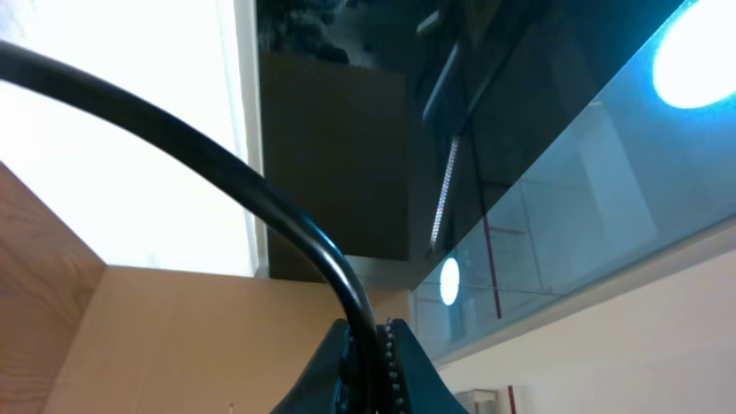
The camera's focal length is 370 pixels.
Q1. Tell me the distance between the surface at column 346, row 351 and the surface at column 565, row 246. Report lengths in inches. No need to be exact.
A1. 47 in.

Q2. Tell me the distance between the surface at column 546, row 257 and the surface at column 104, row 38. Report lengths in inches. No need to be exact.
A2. 48 in.

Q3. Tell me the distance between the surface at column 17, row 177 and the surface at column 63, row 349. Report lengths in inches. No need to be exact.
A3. 16 in.

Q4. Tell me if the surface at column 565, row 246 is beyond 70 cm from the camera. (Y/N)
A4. Y.

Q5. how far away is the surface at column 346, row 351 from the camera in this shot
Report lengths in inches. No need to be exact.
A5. 3 in.

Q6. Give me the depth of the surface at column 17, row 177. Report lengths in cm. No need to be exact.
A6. 59 cm.

